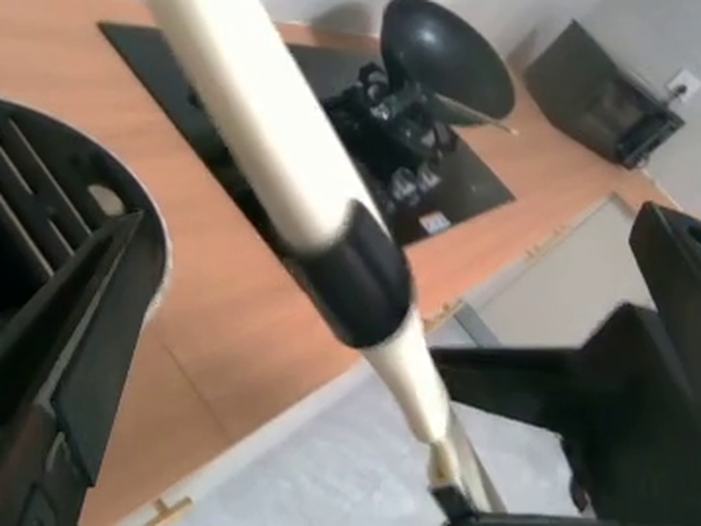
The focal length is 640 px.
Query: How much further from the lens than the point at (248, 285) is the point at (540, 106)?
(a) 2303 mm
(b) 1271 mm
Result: (b)
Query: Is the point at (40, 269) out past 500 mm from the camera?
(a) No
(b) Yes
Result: (a)
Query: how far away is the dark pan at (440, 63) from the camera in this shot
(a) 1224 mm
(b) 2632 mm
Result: (a)
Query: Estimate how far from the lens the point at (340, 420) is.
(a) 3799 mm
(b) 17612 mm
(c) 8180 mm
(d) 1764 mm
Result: (d)
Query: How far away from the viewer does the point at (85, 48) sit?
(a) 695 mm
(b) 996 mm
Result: (a)
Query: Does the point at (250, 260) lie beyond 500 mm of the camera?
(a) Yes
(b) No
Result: (a)
